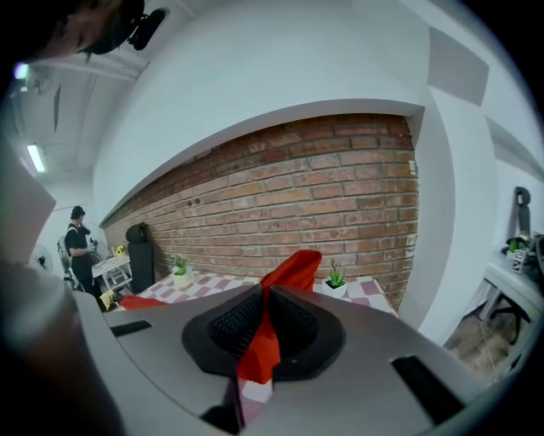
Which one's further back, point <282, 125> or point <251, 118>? point <282, 125>
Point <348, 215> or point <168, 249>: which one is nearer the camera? point <348, 215>
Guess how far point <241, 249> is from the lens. roughly 62.8 cm
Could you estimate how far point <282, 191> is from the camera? roughly 51.2 cm
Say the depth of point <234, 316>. roughly 6.9 cm
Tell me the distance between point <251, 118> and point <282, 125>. roughly 15.6 cm
